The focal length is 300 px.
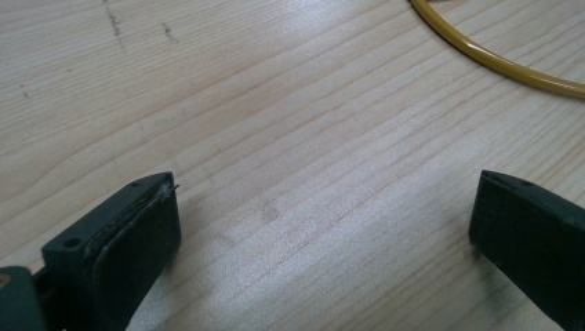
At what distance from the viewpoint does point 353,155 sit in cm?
13.0

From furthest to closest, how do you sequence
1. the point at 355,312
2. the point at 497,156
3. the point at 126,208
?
1. the point at 497,156
2. the point at 355,312
3. the point at 126,208

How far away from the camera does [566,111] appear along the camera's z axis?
141 mm

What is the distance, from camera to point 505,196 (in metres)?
0.08

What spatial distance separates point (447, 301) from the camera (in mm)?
106

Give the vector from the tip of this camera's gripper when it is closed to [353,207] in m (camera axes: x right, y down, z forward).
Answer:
(0.015, 0.009, 0.007)

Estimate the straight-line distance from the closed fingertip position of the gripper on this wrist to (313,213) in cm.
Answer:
1.3

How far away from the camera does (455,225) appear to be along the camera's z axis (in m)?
0.12

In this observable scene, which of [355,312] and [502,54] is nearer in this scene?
[355,312]

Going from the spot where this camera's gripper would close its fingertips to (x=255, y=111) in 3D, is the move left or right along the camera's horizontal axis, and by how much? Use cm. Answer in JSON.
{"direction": "left", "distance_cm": 2.7}

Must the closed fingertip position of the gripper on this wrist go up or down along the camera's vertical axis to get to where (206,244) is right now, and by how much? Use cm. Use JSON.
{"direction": "down", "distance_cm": 2.3}

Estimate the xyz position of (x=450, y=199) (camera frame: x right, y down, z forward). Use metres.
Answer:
(0.065, 0.014, 0.122)

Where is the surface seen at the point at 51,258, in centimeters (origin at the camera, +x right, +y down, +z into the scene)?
(-4.2, 1.6, 5.2)

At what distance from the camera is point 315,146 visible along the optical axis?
0.430ft

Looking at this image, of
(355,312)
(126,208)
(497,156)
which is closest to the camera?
(126,208)

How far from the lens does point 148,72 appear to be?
14.8cm

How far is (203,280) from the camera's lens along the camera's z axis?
4.27 inches

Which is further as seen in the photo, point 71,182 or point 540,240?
point 71,182

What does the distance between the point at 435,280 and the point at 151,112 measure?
138 millimetres

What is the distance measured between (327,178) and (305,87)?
48 millimetres

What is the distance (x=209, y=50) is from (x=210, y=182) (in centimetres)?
7.4

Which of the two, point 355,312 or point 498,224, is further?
point 355,312

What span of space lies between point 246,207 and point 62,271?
7.1 centimetres

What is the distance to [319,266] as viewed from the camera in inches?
4.36

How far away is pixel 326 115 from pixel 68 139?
0.379 feet

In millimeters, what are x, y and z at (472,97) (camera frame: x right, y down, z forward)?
(87, -33, 144)
